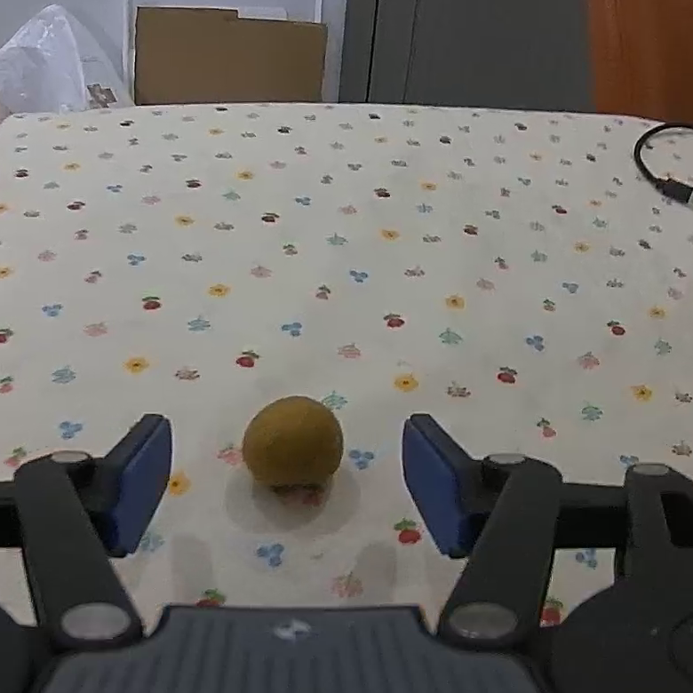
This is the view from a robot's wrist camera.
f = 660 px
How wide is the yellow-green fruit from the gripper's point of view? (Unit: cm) I'd estimate 3 centimetres.
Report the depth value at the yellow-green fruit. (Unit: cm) Approximately 17 centimetres.
